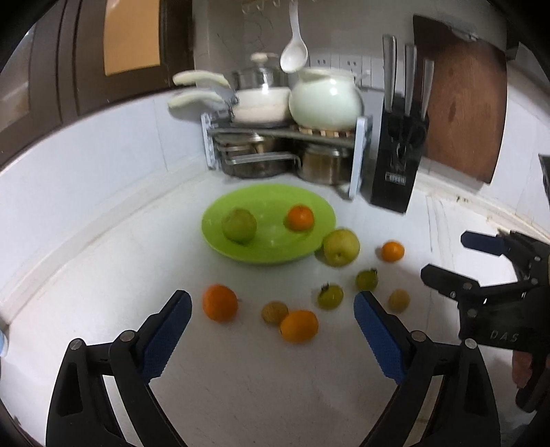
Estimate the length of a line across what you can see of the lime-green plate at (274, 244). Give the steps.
True size ≈ 21.8 cm
Opposite edges: (201, 223), (335, 223)
Apparent size = 335 - 201 = 134 px
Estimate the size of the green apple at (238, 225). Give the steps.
True size ≈ 5.1 cm
Opposite edges: (227, 214), (252, 239)
Apparent size = √((252 - 227)² + (239 - 214)²) = 35 px
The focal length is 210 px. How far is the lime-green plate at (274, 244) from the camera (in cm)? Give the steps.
Depth = focal length · true size / apparent size = 210 · 21.8 / 134 = 34.2 cm
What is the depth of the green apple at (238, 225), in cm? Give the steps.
Depth = focal length · true size / apparent size = 210 · 5.1 / 35 = 30.6 cm
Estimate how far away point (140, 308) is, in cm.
22.6
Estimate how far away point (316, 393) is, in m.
0.152
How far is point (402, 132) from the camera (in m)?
0.281
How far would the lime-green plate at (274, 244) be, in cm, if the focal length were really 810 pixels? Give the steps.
Depth = focal length · true size / apparent size = 810 · 21.8 / 134 = 131.8 cm
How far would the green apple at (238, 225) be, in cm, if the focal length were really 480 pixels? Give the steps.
Depth = focal length · true size / apparent size = 480 · 5.1 / 35 = 69.9 cm
